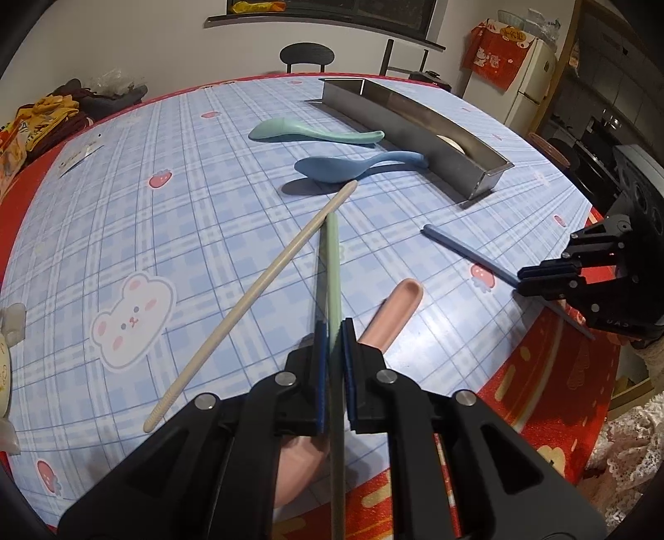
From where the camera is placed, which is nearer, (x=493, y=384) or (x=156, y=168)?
(x=493, y=384)

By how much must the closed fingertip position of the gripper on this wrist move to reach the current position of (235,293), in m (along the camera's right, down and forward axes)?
(-0.055, -0.020, 0.008)

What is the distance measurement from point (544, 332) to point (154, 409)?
270 mm

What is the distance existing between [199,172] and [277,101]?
0.22 metres

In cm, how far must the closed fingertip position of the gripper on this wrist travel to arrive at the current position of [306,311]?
1.9

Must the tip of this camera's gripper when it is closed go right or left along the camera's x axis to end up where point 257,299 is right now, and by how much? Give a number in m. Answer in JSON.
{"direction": "left", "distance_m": 0.042}

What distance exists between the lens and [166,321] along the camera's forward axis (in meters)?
0.12

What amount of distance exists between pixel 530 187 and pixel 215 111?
49.7 centimetres

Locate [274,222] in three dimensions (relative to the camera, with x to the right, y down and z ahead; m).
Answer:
(-0.040, -0.031, 0.174)

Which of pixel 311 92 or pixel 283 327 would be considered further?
pixel 311 92

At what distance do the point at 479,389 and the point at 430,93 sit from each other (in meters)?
0.72

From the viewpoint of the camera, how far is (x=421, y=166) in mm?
252

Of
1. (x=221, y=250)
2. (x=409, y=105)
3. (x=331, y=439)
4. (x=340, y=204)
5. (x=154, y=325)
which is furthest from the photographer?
(x=409, y=105)

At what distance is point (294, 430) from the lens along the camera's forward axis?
0.218 ft

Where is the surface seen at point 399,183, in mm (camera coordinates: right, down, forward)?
(63, -79, 227)

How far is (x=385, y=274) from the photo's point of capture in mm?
162

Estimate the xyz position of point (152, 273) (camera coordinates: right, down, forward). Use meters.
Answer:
(-0.116, 0.004, 0.136)

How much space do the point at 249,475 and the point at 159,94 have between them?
1.33 metres

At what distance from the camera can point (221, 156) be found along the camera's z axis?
0.22 meters

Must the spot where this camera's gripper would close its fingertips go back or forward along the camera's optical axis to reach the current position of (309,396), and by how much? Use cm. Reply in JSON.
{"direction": "back", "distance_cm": 5.6}

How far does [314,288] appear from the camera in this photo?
14.8 cm

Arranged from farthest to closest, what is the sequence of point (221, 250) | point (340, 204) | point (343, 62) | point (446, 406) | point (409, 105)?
point (343, 62), point (409, 105), point (340, 204), point (221, 250), point (446, 406)

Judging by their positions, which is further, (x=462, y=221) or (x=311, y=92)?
(x=311, y=92)

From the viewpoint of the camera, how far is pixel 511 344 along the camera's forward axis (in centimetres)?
14.1

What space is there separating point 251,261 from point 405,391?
117 mm

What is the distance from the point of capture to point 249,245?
160 millimetres

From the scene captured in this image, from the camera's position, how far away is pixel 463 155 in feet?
0.69
